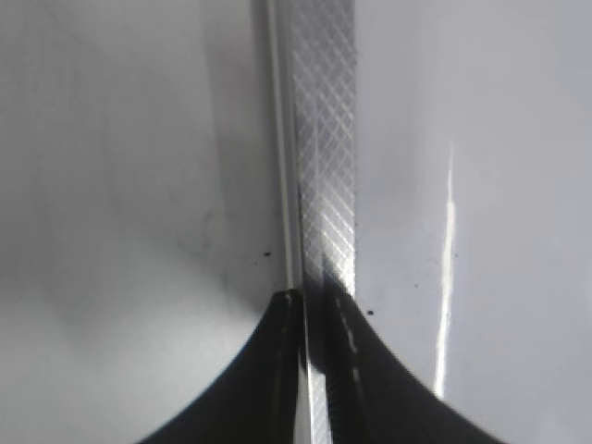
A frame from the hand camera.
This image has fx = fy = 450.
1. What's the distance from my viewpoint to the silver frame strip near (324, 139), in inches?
The silver frame strip near (324, 139) appears at a camera distance of 4.1 in.
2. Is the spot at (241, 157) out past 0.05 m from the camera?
Yes.
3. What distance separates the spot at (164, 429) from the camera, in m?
In this image, the depth of the spot at (164, 429) is roughly 0.065 m.
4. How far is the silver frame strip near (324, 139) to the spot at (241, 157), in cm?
Straight-line distance, the silver frame strip near (324, 139) to the spot at (241, 157): 1.9 cm.
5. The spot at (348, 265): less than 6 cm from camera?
No.
